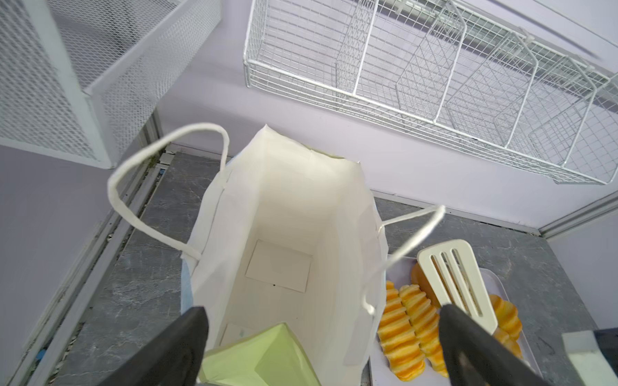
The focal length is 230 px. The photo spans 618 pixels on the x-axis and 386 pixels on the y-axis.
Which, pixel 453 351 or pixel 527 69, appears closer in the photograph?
pixel 453 351

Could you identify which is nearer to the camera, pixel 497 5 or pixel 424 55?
pixel 497 5

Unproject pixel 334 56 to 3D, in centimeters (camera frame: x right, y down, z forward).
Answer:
(4.3, -21.5, 38.6)

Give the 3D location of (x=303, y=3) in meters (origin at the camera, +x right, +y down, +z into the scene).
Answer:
(-0.008, -0.257, 0.333)

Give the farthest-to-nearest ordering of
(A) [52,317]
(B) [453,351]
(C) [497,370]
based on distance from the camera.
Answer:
1. (A) [52,317]
2. (B) [453,351]
3. (C) [497,370]

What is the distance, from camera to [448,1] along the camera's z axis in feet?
0.972

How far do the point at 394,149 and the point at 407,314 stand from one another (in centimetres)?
32.6

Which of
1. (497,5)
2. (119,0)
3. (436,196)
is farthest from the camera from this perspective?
(436,196)

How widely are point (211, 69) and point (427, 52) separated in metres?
0.370

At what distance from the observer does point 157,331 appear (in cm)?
34.7

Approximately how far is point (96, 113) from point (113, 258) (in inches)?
13.72

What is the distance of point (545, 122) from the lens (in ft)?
1.422

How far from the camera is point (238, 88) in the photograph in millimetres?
440

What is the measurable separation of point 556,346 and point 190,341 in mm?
795

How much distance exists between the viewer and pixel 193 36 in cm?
23.7

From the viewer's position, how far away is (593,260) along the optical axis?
63.8 centimetres

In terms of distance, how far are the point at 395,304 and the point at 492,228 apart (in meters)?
0.474

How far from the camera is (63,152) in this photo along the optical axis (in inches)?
5.95

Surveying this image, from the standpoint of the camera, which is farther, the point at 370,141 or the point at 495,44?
the point at 370,141

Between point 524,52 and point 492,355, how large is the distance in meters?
0.459

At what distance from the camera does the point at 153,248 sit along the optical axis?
403 millimetres

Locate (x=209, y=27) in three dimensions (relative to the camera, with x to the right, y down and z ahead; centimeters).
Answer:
(-11.6, -18.2, 27.5)

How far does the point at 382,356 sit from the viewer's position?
15.92 inches
